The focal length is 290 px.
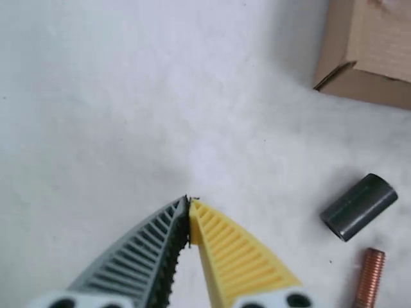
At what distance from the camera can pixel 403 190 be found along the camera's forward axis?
15.5 centimetres

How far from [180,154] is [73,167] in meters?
0.06

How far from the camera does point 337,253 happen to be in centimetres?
15.4

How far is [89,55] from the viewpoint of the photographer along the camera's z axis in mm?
168

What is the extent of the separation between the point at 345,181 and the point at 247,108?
66 mm

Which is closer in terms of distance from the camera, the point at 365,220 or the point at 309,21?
the point at 365,220

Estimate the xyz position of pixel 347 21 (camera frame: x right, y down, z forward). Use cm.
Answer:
(6.2, -5.8, 12.7)

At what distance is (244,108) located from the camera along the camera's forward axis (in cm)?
16.2

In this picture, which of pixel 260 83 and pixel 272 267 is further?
pixel 260 83

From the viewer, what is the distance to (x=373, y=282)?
0.15 m

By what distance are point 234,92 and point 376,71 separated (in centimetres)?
7.0

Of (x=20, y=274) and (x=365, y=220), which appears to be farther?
(x=20, y=274)

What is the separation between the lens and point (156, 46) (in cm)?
16.7

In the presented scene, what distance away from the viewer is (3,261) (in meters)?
0.16

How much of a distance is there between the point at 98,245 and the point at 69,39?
119mm

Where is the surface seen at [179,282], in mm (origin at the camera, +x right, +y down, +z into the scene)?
(-14, 70, 157)

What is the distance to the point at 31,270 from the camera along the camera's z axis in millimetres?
162
